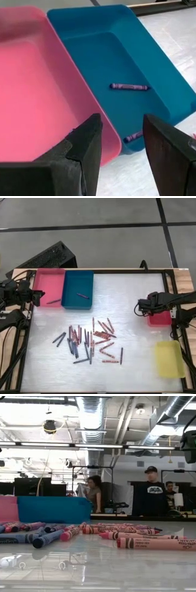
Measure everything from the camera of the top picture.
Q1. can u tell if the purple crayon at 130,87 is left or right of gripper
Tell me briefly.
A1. Going by the photo, right.

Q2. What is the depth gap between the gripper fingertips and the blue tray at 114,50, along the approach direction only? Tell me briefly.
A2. 33.0 centimetres or so.

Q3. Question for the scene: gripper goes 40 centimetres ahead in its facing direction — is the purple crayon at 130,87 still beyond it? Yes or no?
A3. No.

